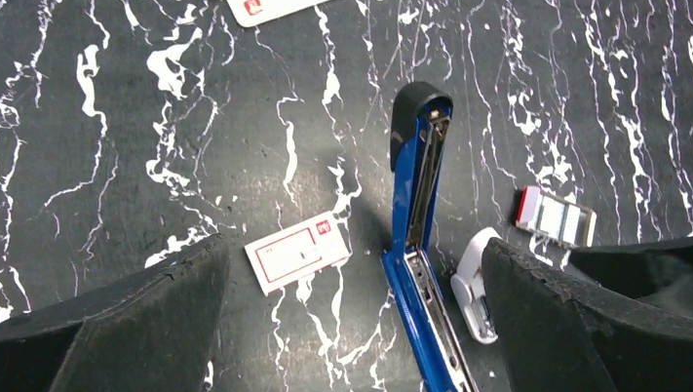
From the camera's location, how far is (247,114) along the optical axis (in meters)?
0.329

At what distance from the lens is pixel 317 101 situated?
34.4 cm

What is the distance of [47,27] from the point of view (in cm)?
30.1

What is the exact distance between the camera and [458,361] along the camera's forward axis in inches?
12.49

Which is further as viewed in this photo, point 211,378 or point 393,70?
point 393,70

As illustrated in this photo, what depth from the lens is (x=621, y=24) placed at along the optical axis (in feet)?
1.439

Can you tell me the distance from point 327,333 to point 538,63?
12.61 inches

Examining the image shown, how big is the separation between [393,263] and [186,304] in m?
0.234

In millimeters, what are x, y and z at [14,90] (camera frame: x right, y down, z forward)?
(-226, -72, 292)

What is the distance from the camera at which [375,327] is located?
0.334 m

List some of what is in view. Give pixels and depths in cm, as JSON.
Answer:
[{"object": "stapler", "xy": [415, 191], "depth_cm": 26.5}]

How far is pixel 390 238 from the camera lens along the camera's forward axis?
34.6 cm

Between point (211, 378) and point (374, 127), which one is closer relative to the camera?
point (211, 378)

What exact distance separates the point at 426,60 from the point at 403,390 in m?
0.280

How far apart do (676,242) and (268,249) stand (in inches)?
9.87

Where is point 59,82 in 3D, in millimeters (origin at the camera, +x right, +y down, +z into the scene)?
(-201, -80, 299)

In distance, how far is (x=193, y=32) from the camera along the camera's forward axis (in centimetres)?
32.6

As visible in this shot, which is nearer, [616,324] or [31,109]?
[616,324]
